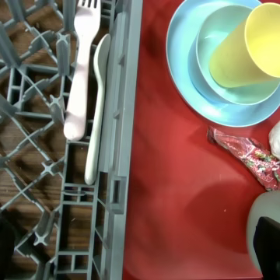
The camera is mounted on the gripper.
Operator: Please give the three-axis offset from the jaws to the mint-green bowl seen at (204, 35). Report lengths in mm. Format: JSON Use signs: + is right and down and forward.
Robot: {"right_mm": 84, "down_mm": -53, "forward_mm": 258}
